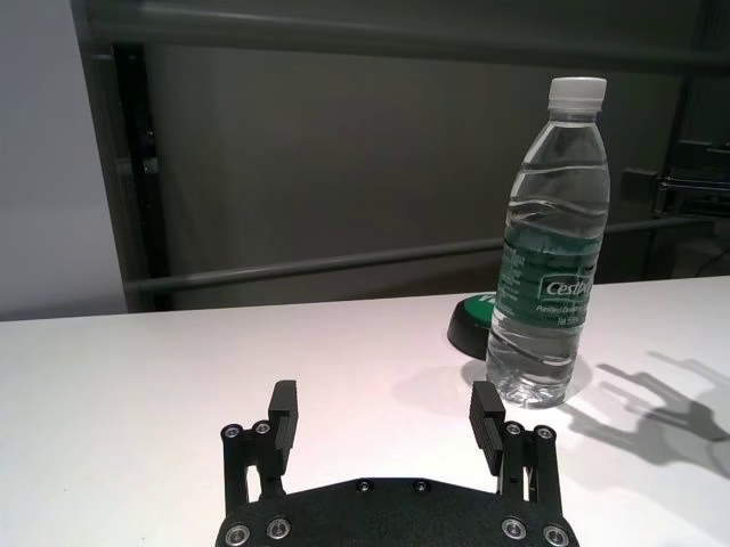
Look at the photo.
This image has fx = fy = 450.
Between the spot at (61, 25) and the bottle near (546, 262), the nearer to the camera turns out to be the bottle near (546, 262).
Judging by eye, the spot at (514, 372) is 31.2 cm from the camera.
Relative to the camera, the spot at (115, 373) sits at a depth of 35.1 cm.
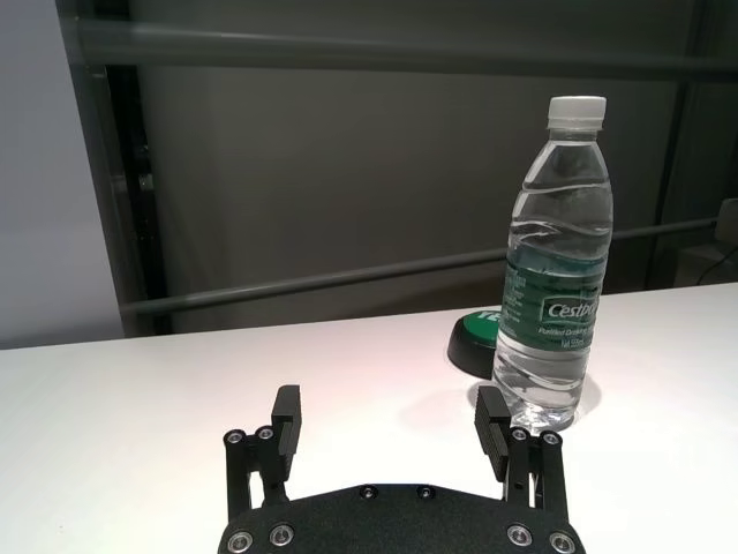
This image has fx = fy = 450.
Between the spot at (469, 532) and the spot at (668, 502), the nearer to the camera turns out to be the spot at (469, 532).
Judging by eye, the bottle near (554, 289) is 27.8 cm from the camera.
Relative to the camera, the spot at (672, 339) sits at a depth of 44.4 cm.
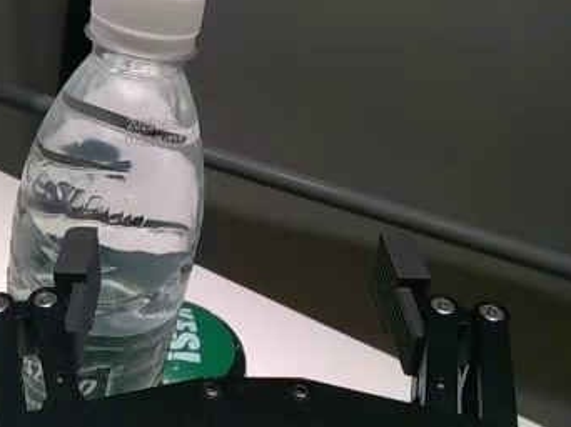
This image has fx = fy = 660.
Between the spot at (540, 194) and the spot at (426, 394), the nearer to the camera turns out to be the spot at (426, 394).
Judging by eye, the bottle near (116, 200) is 18.0 cm from the camera.
Relative to the camera, the spot at (101, 175) sits at a depth of 17.8 cm.
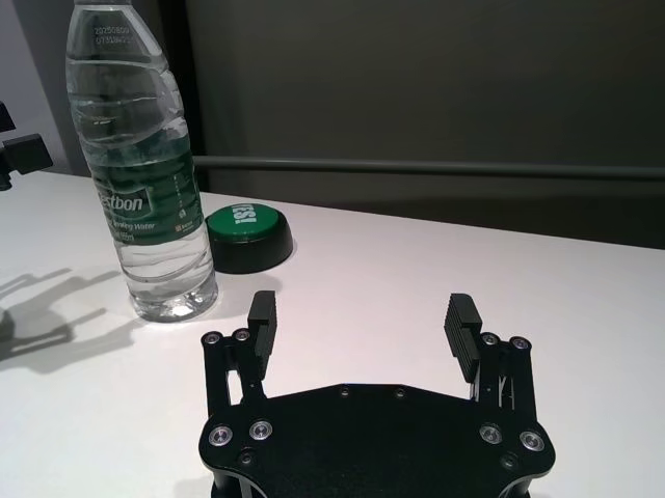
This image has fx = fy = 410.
Between the green button near (246, 233) and the spot at (431, 86), the nearer to the camera turns out to be the green button near (246, 233).
Judging by eye, the spot at (347, 111) is 84.3 cm from the camera.
Relative to the camera, the spot at (398, 67) sits at a depth of 78.5 cm.
